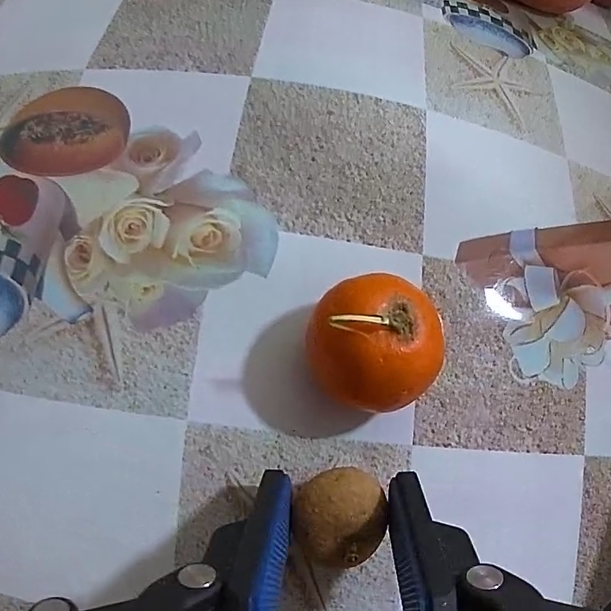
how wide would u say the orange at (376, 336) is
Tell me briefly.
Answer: Around 3 cm across.
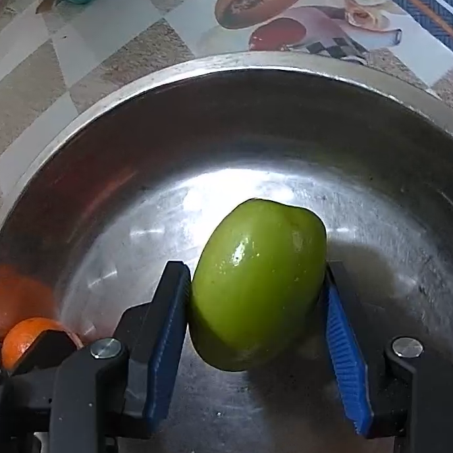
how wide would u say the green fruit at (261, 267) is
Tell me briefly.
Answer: Around 3 cm across.
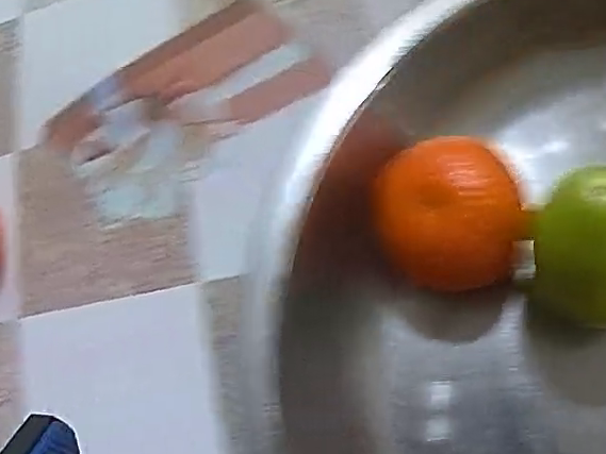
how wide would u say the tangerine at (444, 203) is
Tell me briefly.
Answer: Around 4 cm across.
